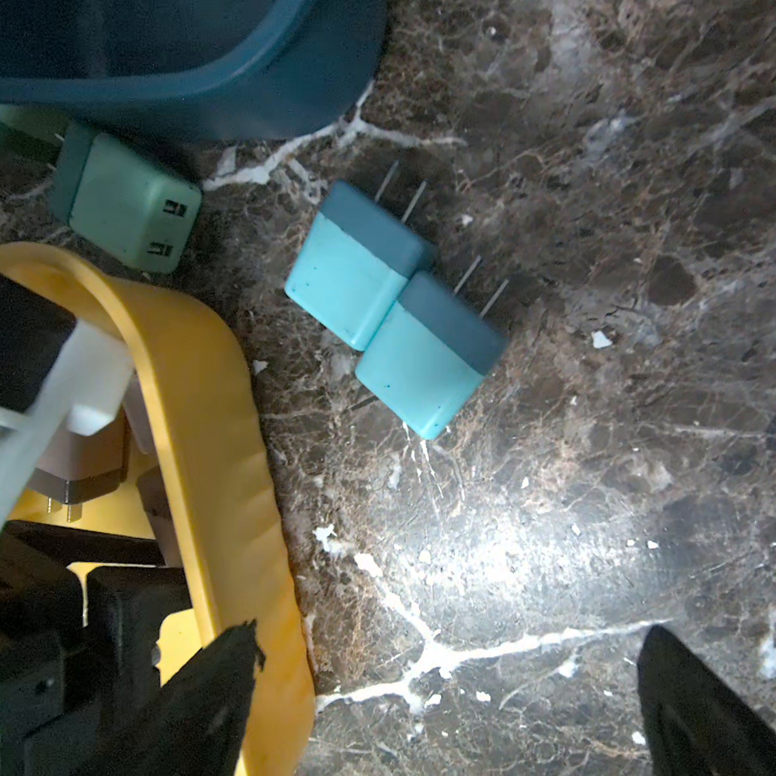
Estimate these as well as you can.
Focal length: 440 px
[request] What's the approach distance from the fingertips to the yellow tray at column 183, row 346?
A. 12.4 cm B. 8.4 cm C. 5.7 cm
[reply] B. 8.4 cm
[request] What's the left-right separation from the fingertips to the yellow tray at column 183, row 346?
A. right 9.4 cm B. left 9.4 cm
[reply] B. left 9.4 cm
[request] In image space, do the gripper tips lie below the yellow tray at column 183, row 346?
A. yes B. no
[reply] A. yes
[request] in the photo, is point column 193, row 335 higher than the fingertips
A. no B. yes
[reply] B. yes
